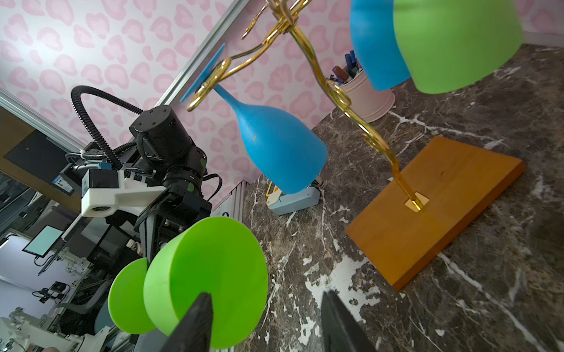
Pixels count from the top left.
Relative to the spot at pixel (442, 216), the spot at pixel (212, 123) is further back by 48.1 cm.
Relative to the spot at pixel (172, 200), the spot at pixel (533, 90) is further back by 6.2 cm.
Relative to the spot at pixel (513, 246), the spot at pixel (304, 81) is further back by 48.8 cm.
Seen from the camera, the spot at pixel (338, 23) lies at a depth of 69.6 cm.
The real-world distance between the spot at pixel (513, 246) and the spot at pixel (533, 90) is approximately 23.2 cm.
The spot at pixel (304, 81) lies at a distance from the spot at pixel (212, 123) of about 34.1 cm.
